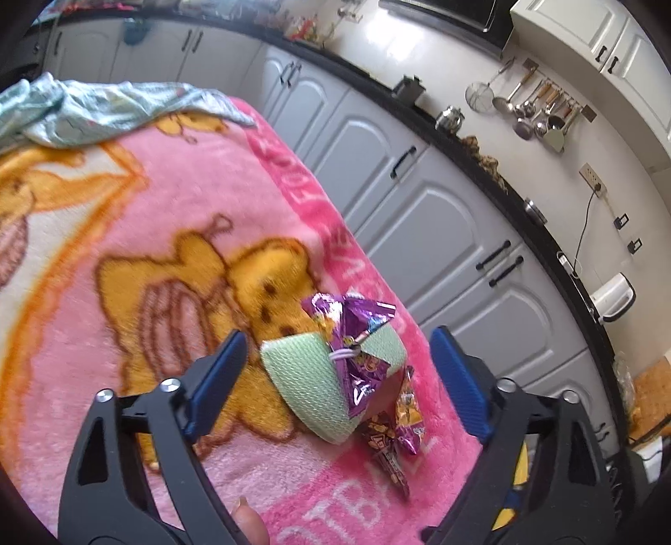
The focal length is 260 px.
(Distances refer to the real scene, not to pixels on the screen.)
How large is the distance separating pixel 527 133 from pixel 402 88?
2.154ft

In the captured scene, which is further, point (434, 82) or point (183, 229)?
point (434, 82)

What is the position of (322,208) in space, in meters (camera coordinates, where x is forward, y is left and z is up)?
(0.326, 0.017, 0.075)

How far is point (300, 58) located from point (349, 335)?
4.226ft

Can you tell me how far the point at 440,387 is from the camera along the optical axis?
24.7 centimetres

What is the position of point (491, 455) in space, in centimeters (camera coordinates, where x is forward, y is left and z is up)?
(4.3, -4.0, -4.8)

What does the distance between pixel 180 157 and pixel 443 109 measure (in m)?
1.31

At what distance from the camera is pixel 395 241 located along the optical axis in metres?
0.84

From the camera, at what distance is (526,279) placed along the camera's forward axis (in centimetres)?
57.5

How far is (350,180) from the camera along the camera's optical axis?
90.6 centimetres

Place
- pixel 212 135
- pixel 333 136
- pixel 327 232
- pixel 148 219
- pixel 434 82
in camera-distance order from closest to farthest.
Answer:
pixel 148 219 → pixel 327 232 → pixel 212 135 → pixel 333 136 → pixel 434 82

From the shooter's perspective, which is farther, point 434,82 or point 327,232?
point 434,82

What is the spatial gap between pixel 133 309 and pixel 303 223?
0.21 metres

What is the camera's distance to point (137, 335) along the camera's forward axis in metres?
0.13

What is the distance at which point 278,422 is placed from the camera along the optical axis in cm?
15.2

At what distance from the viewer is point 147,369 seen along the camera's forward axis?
4.86 inches

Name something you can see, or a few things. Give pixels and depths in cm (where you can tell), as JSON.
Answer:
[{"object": "brown bar wrapper", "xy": [387, 454], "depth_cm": 16.5}, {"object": "pink blanket", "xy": [125, 218], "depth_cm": 17.3}, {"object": "small orange-purple wrapper", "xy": [409, 412], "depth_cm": 18.9}, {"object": "purple wrapper", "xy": [357, 348], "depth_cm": 15.8}, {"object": "pale green sponge", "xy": [310, 382], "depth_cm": 15.5}, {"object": "green cloth", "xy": [105, 109]}]

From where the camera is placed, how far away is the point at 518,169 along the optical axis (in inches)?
36.20
